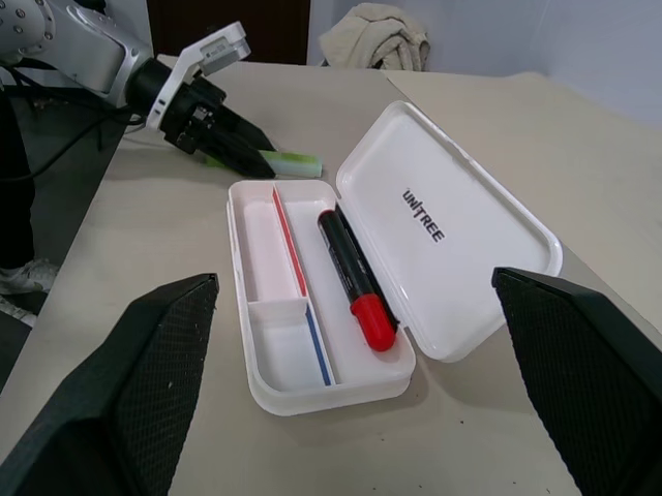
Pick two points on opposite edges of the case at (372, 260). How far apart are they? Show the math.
Actual size ≈ 15.9 cm
Edge pixels: (241, 327), (508, 192)
Size in the image = √((508 - 241)² + (327 - 192)²) = 299 px
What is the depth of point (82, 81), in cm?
34.6
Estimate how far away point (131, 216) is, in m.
0.320
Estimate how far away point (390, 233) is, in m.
0.277
